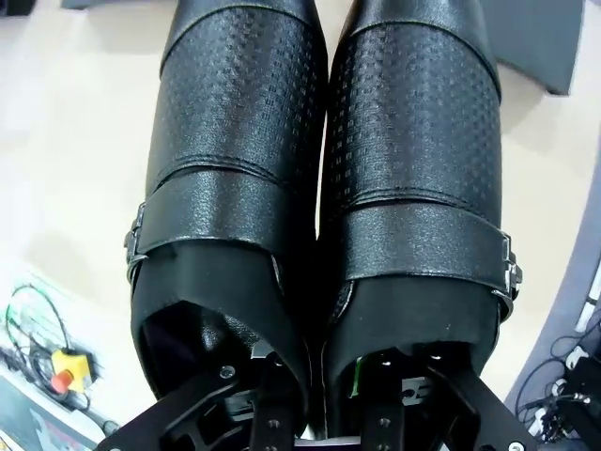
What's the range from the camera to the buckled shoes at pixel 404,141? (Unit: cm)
It's 9.8 cm away.
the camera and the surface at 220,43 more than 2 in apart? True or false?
true
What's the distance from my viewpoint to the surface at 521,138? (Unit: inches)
It's roughly 11.5 in from the lens.
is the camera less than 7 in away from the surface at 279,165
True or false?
true
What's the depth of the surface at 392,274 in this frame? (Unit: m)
About 0.089 m from the camera.
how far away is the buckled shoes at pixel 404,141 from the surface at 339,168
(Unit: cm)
Somewhere around 2.3 cm.
